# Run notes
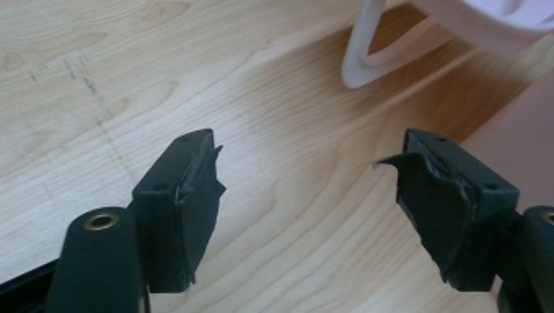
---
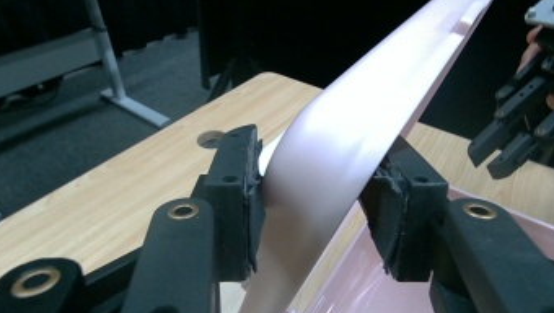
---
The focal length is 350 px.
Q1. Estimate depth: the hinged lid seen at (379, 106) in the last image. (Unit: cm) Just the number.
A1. 8.9

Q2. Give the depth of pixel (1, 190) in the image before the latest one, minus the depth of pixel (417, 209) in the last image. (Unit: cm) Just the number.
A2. 10.7

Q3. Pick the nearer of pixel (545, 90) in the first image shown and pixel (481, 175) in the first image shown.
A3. pixel (481, 175) in the first image shown

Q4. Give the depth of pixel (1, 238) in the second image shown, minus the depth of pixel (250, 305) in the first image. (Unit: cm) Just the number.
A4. 22.2

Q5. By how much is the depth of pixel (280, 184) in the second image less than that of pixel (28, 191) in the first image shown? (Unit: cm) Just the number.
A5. 9.7

